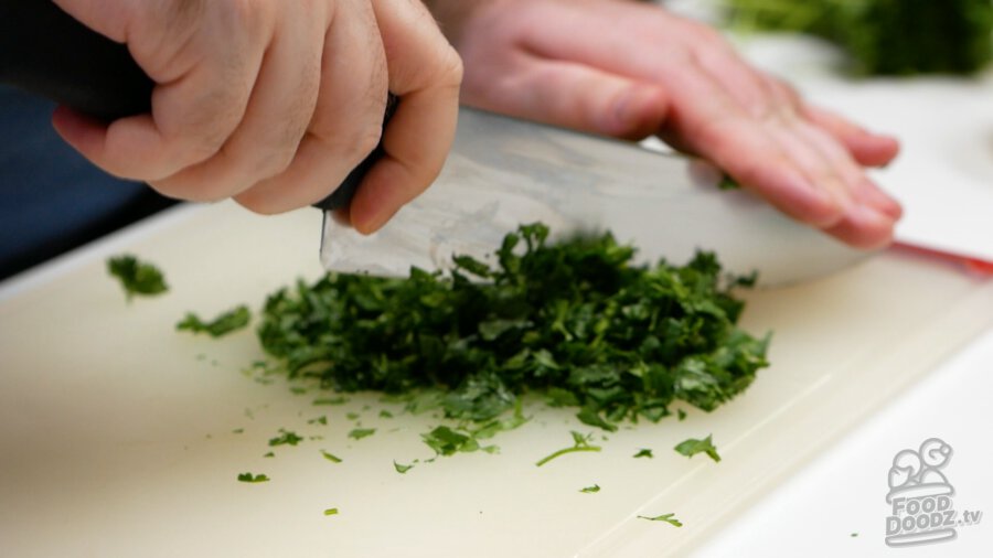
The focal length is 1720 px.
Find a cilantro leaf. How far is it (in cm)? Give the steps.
Location: (217, 322)
Endpoints: (175, 328), (251, 318)
Size in pixels = √((251 − 175)² + (328 − 318)²) = 77 px
Physical size ≈ 2.6 cm
Distance from the camera = focal length × physical size / size in pixels = 1720 × 2.6 / 77 = 58.1 cm
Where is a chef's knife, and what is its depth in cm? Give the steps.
Location: (577, 204)
Endpoints: (326, 217), (868, 253)
Size in pixels = √((868 − 326)² + (253 − 217)²) = 543 px
Physical size ≈ 18.2 cm
Distance from the camera = focal length × physical size / size in pixels = 1720 × 18.2 / 543 = 57.7 cm
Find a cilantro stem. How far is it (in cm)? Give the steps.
Location: (566, 451)
Endpoints: (535, 463), (598, 446)
Size in pixels = √((598 − 535)² + (463 − 446)²) = 65 px
Physical size ≈ 1.9 cm
Distance from the camera = focal length × physical size / size in pixels = 1720 × 1.9 / 65 = 50.3 cm
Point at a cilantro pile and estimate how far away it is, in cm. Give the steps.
Location: (527, 330)
Endpoints: (258, 330), (766, 339)
Size in pixels = √((766 − 258)² + (339 − 330)²) = 508 px
Physical size ≈ 16.3 cm
Distance from the camera = focal length × physical size / size in pixels = 1720 × 16.3 / 508 = 55.2 cm
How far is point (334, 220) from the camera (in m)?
0.514
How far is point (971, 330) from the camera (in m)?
0.573
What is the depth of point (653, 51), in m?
0.642
